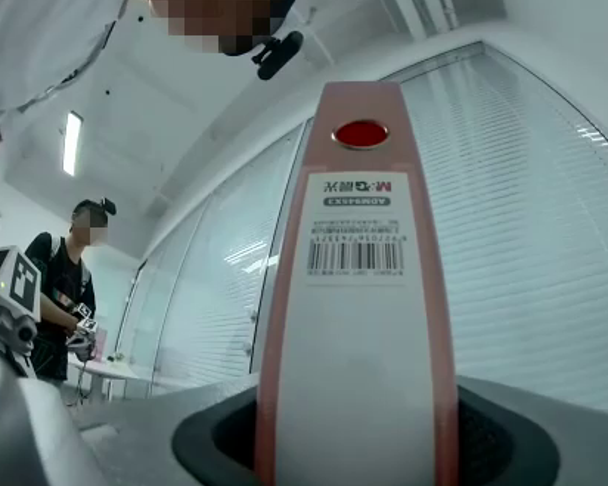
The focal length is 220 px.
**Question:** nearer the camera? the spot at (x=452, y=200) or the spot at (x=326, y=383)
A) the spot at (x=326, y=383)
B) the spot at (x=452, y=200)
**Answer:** A

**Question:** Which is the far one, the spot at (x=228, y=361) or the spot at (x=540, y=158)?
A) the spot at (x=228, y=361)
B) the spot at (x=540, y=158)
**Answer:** A

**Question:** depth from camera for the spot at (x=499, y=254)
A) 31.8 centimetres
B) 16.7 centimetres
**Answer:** A

